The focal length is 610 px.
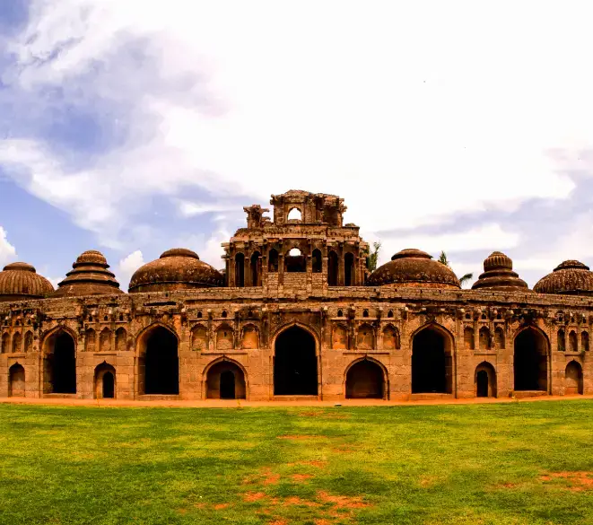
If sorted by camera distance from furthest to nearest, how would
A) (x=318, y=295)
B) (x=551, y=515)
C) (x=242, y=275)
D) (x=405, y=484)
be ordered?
(x=242, y=275)
(x=318, y=295)
(x=405, y=484)
(x=551, y=515)

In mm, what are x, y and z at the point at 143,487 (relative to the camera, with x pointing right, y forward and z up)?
(-3115, 12484, -4600)

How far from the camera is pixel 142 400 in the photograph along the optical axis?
34.9 meters

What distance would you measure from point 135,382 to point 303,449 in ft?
66.8

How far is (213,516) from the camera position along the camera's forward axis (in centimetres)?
1066

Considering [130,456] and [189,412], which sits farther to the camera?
[189,412]

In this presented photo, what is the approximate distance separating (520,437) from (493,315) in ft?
58.3

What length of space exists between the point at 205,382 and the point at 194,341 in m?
2.41

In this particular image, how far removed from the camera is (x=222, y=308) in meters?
34.3

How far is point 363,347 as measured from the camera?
112 feet

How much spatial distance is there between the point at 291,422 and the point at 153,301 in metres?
14.9

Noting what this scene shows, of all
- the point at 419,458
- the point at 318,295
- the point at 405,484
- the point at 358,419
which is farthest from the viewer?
the point at 318,295

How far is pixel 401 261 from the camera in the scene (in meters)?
45.6

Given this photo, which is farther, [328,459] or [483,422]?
[483,422]

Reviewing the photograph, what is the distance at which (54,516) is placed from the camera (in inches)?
418

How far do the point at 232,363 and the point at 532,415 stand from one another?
16.3m

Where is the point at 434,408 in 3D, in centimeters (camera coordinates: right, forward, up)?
(638, 2823, -676)

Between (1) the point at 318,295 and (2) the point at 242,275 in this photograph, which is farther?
(2) the point at 242,275

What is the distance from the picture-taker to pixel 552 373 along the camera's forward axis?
1455 inches

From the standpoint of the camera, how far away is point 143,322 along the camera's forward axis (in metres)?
35.4

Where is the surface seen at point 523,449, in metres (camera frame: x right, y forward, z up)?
(6.19, 16.66, -5.09)

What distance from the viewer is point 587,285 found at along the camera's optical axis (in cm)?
4550

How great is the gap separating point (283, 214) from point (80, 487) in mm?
34375
